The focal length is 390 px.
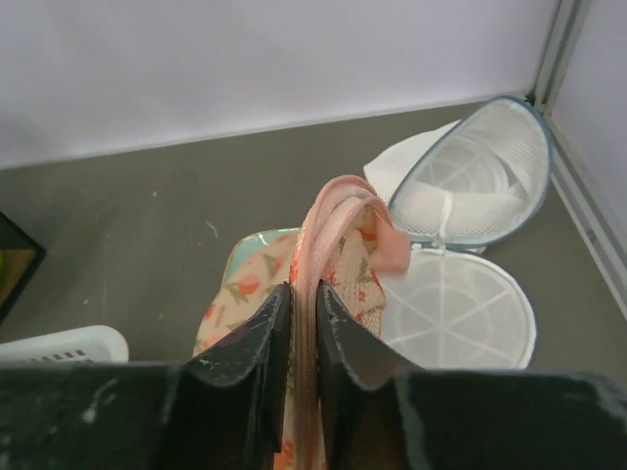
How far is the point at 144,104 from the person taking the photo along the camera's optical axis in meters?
0.641

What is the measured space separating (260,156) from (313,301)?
1.594 ft

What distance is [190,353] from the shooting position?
40.8cm

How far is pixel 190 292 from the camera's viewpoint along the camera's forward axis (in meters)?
0.458

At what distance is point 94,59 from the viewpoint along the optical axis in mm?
582

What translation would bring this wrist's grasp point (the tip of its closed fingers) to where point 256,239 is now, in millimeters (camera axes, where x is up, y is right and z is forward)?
(19, -64, 307)

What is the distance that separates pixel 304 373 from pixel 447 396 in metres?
0.098

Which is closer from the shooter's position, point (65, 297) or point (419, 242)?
point (419, 242)

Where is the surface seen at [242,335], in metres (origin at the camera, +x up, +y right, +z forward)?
(-0.025, -0.018, 0.097)

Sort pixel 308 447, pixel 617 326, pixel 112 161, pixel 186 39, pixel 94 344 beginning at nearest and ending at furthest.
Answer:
pixel 308 447
pixel 94 344
pixel 617 326
pixel 186 39
pixel 112 161

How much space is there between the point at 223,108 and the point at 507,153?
446 millimetres

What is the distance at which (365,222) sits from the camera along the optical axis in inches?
8.16

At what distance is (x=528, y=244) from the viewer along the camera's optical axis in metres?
0.415

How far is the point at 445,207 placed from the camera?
0.405 m

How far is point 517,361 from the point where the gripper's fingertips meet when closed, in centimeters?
25.5

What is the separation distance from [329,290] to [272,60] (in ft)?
1.730

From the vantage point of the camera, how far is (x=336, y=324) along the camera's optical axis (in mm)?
108

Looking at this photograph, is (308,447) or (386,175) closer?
(308,447)

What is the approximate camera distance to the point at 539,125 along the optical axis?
1.274 feet

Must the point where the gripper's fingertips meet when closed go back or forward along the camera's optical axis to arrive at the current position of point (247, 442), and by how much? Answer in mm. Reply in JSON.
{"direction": "back", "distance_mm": 93}

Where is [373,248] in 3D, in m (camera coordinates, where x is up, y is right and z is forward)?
(-0.006, 0.035, 0.221)

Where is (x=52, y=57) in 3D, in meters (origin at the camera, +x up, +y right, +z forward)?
(0.278, -0.401, 0.583)

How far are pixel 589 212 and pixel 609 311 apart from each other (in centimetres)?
14.5

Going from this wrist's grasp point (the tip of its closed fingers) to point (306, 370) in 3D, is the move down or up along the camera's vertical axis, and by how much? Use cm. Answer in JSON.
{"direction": "down", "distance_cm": 2.3}

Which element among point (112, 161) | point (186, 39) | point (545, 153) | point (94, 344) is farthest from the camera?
point (112, 161)

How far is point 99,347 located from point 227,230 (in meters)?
0.226

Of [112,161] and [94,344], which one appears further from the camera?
[112,161]
